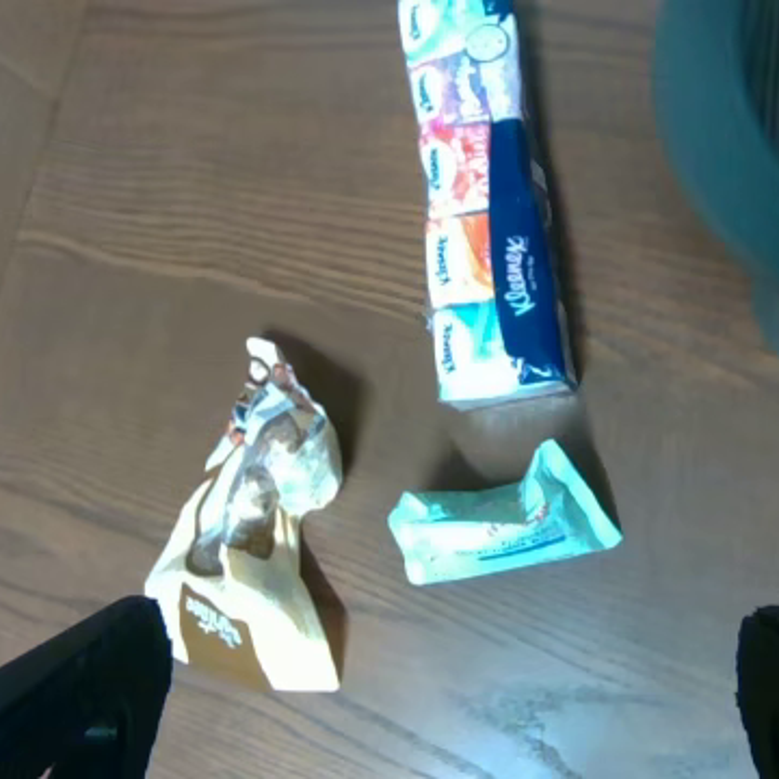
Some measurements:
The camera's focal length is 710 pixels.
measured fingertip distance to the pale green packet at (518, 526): 0.283 metres
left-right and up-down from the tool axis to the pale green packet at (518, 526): right 0.035 metres, then down 0.157 metres
